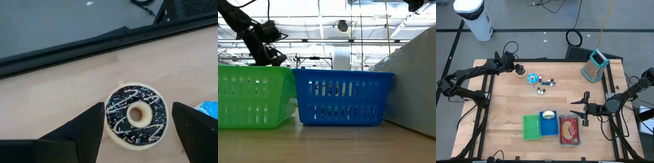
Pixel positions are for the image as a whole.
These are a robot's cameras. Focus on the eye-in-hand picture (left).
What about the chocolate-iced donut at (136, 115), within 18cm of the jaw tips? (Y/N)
Y

